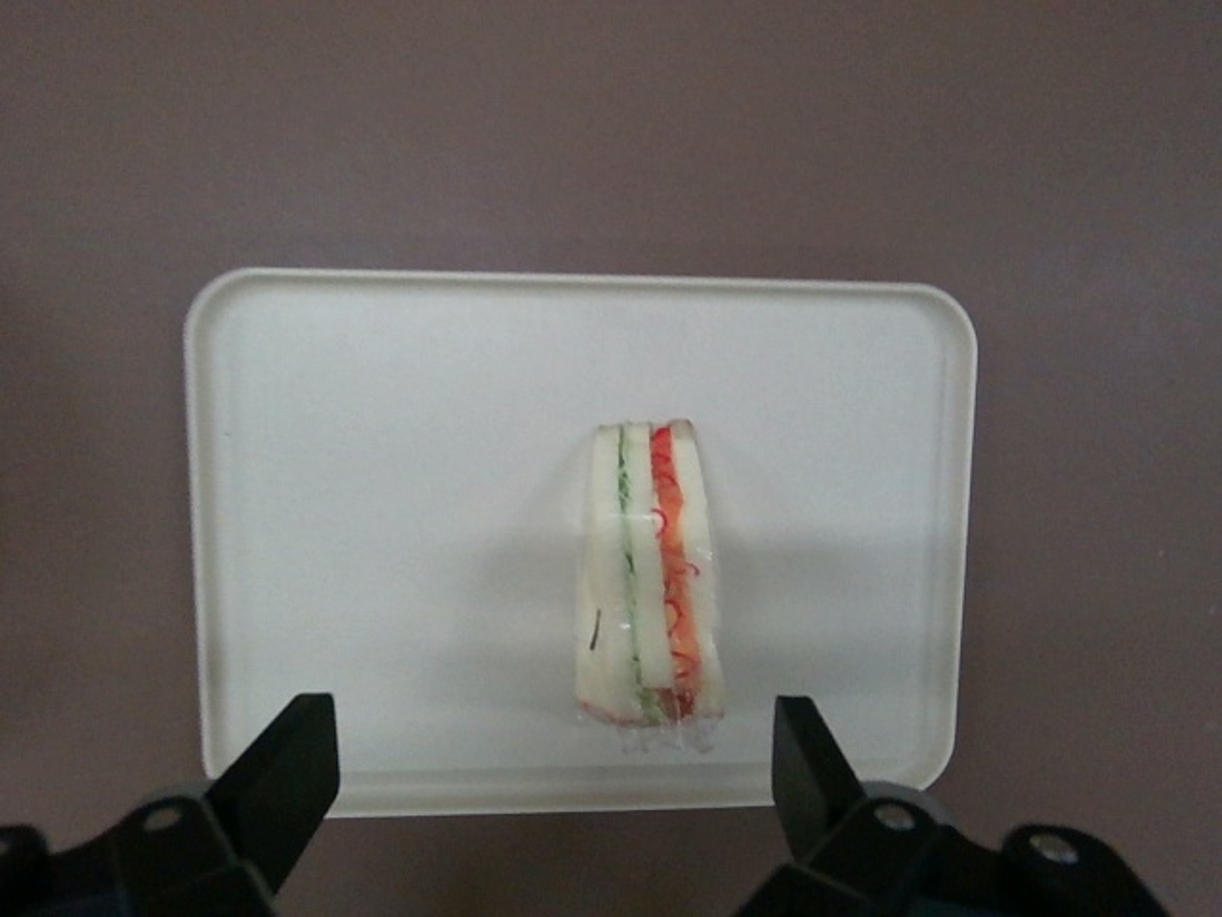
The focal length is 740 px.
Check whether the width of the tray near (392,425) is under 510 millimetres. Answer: Yes.
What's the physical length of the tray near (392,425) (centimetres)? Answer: Roughly 38.2 centimetres.
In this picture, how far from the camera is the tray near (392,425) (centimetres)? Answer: Roughly 35.6 centimetres.
